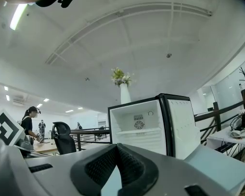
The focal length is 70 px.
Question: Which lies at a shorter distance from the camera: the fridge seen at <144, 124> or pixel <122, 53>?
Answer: The fridge seen at <144, 124> is closer to the camera.

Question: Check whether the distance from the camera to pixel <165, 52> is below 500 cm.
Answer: yes

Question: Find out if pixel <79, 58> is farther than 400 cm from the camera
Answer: no

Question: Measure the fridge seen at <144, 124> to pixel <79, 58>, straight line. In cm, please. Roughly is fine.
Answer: My estimate is 302 cm.

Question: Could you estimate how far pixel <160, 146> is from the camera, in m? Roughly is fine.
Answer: It's about 0.51 m away.

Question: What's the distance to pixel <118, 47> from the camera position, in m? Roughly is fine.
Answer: The depth is 2.34 m.

